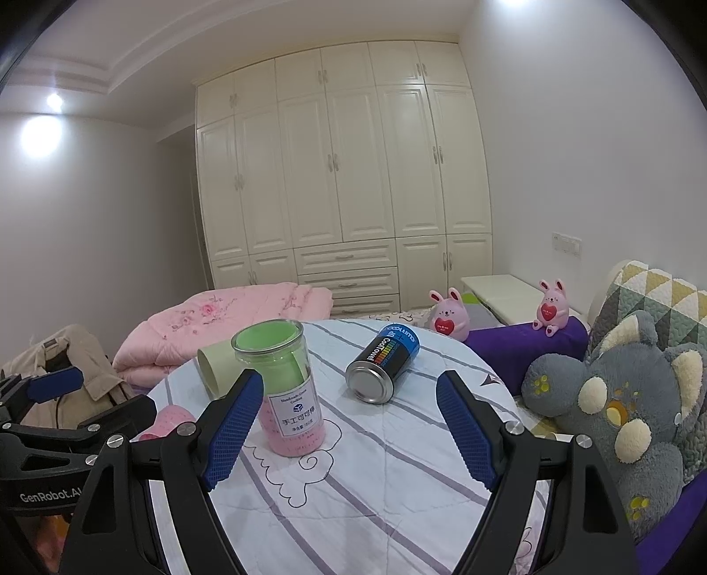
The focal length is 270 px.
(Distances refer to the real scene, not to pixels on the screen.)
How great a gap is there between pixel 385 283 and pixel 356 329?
160.9cm

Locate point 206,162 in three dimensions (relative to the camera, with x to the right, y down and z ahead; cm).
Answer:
(-123.4, -123.4, 191.2)

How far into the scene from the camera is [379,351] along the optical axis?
1.075 feet

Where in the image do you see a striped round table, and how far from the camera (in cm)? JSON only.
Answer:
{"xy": [398, 487], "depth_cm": 19.8}

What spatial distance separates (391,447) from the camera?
248 millimetres

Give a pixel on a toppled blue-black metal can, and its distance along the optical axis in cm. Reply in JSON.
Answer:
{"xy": [383, 368], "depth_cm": 30.4}

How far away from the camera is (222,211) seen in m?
2.042

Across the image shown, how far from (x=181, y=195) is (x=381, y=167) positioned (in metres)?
2.758

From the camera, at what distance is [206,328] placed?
3.436 feet

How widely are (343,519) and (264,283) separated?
2172 millimetres

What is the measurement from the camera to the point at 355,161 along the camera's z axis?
1.851 metres

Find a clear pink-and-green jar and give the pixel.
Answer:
[283,389]

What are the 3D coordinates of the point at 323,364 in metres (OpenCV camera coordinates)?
(-0.040, 0.097, 0.426)

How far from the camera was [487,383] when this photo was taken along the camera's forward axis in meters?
0.316

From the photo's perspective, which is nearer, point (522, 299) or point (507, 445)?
point (507, 445)

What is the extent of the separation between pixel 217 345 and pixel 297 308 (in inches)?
40.22

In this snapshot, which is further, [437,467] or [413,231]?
[413,231]

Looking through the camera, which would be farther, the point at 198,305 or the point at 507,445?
the point at 198,305

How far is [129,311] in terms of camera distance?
2.085 meters

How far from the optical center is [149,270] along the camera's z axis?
240.8 cm
